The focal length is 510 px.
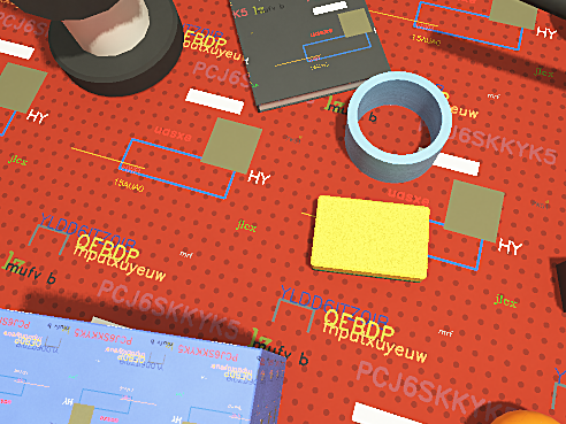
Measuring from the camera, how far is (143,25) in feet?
1.635

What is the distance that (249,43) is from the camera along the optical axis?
1.700ft

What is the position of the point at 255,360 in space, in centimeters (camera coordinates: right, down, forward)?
(-1.2, 6.9, 24.2)

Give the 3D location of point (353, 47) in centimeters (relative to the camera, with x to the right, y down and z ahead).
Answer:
(7.2, -16.8, 50.9)

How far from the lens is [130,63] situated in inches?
19.59

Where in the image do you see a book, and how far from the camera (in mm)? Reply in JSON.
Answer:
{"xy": [300, 17], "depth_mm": 523}

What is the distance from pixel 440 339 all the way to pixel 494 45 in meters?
0.308

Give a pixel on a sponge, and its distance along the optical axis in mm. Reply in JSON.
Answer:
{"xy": [371, 239], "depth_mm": 441}

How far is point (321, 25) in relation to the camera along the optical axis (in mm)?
519

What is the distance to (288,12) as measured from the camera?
52.6 centimetres

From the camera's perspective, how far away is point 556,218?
0.462m

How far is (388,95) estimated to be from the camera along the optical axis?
48.8 cm

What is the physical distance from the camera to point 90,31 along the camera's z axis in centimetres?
46.5
